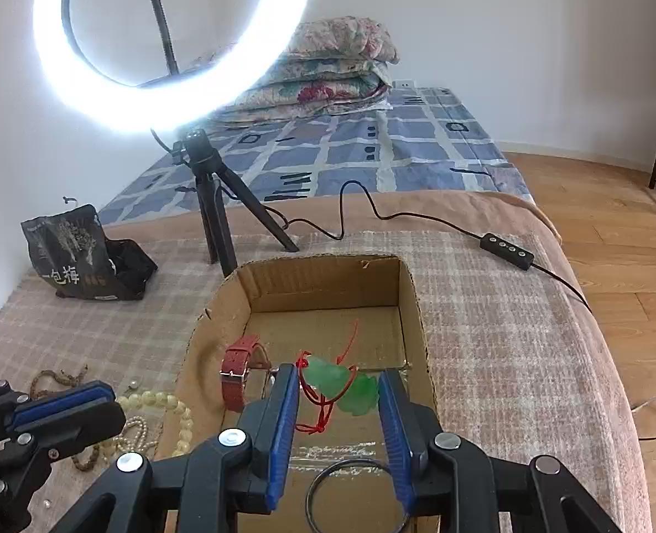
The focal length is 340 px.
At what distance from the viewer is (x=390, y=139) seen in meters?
0.763

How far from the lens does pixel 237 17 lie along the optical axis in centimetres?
119.3

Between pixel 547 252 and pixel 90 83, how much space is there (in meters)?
0.544

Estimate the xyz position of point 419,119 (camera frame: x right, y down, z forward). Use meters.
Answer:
(0.266, -0.436, 0.912)

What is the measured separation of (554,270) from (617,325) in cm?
53.3

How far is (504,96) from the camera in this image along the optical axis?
4.188 ft

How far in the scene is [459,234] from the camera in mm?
415

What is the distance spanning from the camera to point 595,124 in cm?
120.5

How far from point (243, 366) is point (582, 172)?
1.681m

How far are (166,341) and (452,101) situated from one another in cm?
117.0

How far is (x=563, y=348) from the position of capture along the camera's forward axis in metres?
0.255

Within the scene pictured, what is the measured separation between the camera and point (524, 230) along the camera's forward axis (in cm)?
41.1

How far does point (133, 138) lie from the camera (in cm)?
89.0

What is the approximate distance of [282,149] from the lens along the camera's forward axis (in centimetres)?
81.6

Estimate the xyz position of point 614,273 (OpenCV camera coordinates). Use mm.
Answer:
(839, 5, 737)

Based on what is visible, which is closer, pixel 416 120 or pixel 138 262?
pixel 138 262

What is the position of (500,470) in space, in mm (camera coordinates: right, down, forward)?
(43, 51, 66)

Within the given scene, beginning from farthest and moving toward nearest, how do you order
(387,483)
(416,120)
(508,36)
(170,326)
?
(508,36) > (416,120) > (170,326) > (387,483)

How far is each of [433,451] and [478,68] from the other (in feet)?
5.309

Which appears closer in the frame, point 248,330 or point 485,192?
point 248,330

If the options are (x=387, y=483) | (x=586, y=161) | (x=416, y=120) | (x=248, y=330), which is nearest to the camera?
(x=387, y=483)

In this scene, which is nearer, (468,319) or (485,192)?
(468,319)

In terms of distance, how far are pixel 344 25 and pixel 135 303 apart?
92.0 cm
